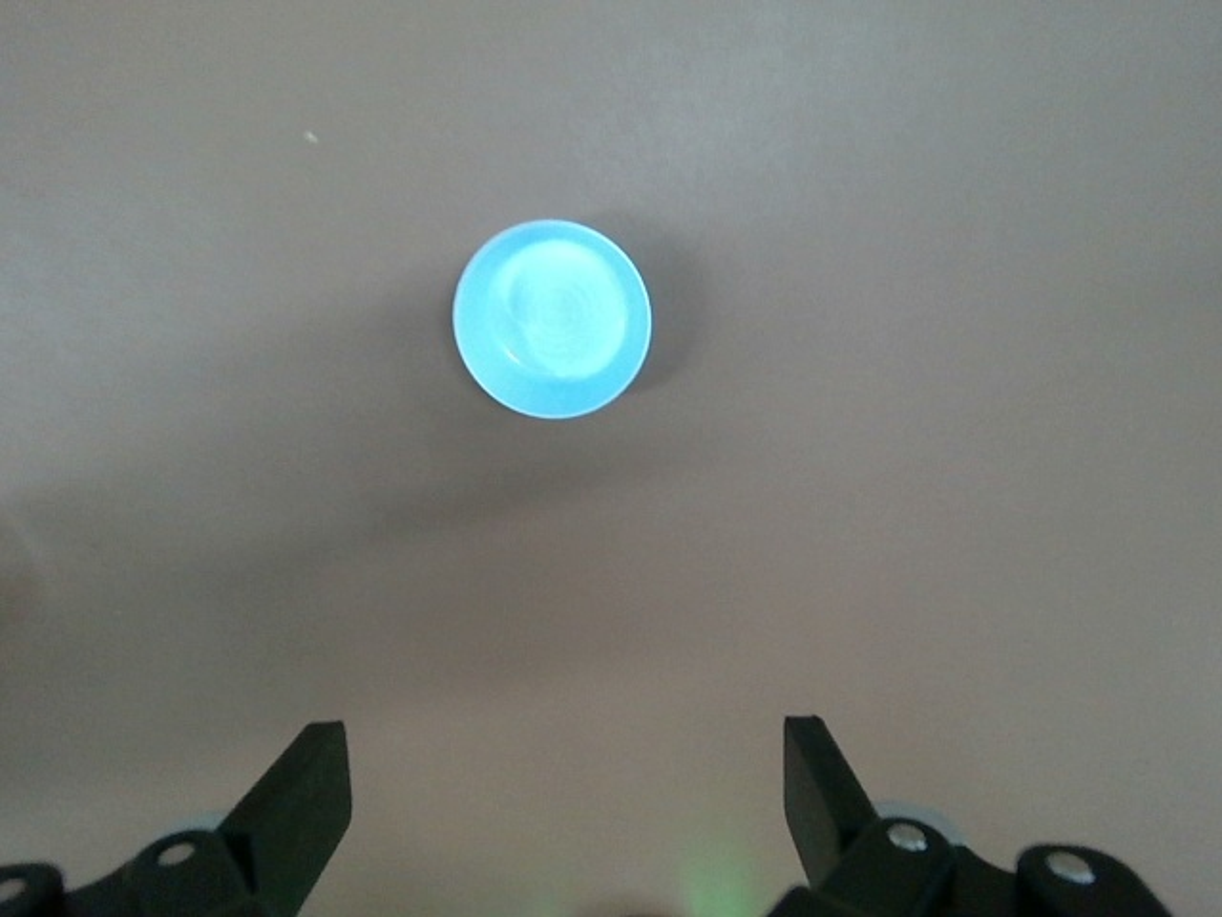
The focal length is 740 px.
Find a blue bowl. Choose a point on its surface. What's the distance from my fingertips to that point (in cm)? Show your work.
Where the fingertips would meet: at (567, 730), depth ≈ 16.4 cm
Blue bowl: at (552, 316), depth ≈ 48.8 cm
Ahead = object depth - fingertip depth = 48.8 - 16.4 = 32.4 cm
Right of the fingertips ≈ -3.1 cm
Down from the fingertips ≈ -15.6 cm
Total distance = sqrt(ahead^2 + right^2 + down^2) = sqrt(32.4^2 + (-3.1)^2 + (-15.6)^2) = 36.1 cm
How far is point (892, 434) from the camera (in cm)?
51.9
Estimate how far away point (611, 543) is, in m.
0.546
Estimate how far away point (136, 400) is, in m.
0.511
